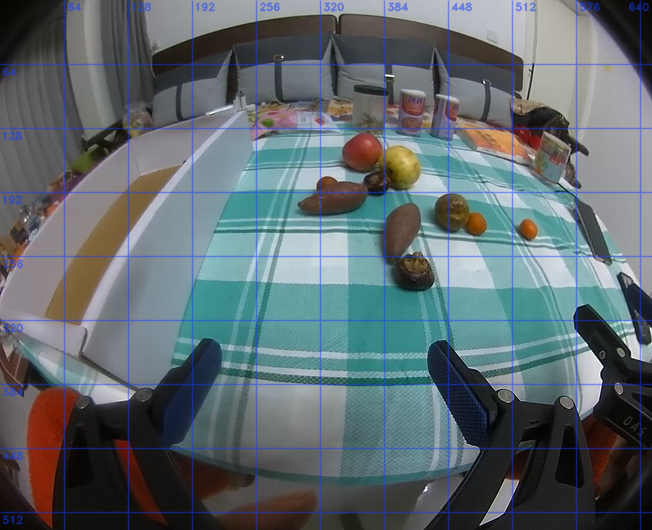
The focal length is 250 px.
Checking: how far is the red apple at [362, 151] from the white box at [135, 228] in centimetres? 33.4 centimetres
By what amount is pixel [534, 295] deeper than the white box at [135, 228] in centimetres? 6.4 centimetres
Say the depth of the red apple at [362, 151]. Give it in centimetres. 36.5 centimetres
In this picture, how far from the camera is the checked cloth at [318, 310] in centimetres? 22.9 centimetres
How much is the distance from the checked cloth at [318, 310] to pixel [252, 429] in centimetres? 12.0 centimetres
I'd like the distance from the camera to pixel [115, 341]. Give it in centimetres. 12.4 centimetres
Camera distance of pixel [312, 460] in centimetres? 14.4 centimetres
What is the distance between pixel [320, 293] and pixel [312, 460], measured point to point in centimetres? 15.1 centimetres
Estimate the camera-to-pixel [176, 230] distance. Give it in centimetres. 21.3 centimetres
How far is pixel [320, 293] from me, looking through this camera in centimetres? 24.1 centimetres
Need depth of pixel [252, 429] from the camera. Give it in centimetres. 15.8 centimetres
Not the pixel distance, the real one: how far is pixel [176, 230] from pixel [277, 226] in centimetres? 13.0 centimetres
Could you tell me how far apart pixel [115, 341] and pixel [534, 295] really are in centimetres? 41.0 centimetres
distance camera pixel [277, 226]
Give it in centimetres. 31.0 centimetres
